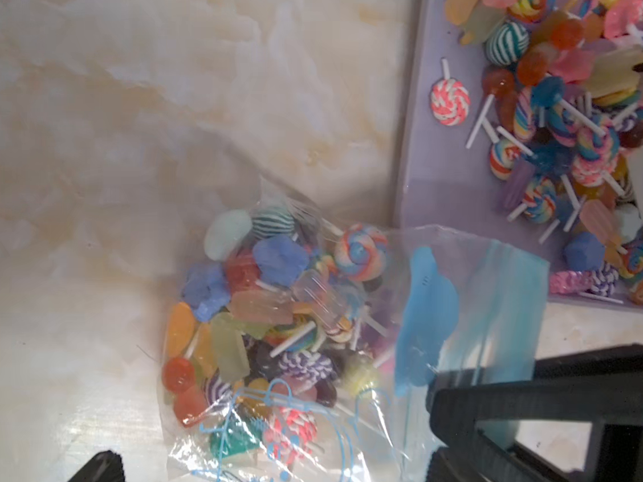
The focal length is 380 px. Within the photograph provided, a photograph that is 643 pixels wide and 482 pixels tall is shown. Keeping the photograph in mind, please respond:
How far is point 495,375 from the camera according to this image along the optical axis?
6.04 inches

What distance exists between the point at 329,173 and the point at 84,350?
0.454ft

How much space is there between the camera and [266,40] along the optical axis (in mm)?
184

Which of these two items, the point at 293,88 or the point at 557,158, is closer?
the point at 293,88

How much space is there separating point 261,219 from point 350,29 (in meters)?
0.106

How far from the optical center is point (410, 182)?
0.712ft

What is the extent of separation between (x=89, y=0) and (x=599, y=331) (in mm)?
351

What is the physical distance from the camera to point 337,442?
156mm

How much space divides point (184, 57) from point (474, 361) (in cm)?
17.0

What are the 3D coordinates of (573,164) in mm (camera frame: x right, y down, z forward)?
(143, -40, 245)

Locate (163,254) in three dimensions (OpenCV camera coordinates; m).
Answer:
(-0.072, 0.006, 0.165)

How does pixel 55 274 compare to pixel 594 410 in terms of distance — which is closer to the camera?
pixel 594 410

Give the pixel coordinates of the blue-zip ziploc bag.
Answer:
(341, 449)

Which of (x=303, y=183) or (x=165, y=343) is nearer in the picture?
(x=165, y=343)

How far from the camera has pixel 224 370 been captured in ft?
0.492

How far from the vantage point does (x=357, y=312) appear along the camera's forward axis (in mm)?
162

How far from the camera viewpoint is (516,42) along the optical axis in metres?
0.223

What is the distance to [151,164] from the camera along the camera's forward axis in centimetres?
16.2
